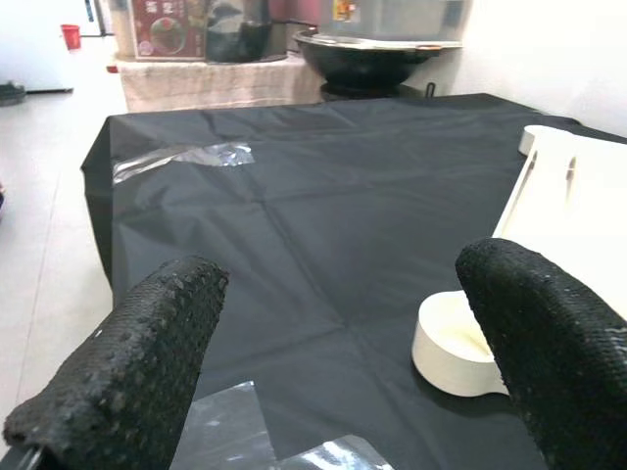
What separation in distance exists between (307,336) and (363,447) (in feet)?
0.267

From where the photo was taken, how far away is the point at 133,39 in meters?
1.009

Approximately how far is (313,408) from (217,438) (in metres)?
0.054

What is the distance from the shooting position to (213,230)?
37.0 centimetres

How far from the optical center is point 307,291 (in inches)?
12.09

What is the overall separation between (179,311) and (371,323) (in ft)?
0.728

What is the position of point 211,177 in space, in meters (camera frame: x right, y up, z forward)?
(-0.125, 0.064, 0.463)

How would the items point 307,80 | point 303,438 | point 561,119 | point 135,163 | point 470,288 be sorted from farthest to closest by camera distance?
point 307,80 → point 561,119 → point 135,163 → point 303,438 → point 470,288

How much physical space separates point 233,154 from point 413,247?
0.922 feet

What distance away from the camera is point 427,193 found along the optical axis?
459 mm

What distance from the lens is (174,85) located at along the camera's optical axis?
105.6 cm

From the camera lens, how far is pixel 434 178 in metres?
0.495

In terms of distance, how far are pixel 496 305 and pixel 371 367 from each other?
178 millimetres

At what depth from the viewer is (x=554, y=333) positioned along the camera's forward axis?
0.068m

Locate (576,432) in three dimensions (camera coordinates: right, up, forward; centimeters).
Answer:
(4.1, -3.2, 6.3)

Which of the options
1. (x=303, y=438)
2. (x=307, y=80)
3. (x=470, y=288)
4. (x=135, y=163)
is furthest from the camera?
(x=307, y=80)

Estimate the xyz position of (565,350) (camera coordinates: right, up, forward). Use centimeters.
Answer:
(4.0, -1.9, 6.5)

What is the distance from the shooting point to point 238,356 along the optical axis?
25.0cm

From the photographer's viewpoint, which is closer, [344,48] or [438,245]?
[438,245]

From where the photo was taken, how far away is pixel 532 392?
7.4 centimetres

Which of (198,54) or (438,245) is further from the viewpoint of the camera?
(198,54)

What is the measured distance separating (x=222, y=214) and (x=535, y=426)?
352 mm

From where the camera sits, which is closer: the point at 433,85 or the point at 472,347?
the point at 472,347
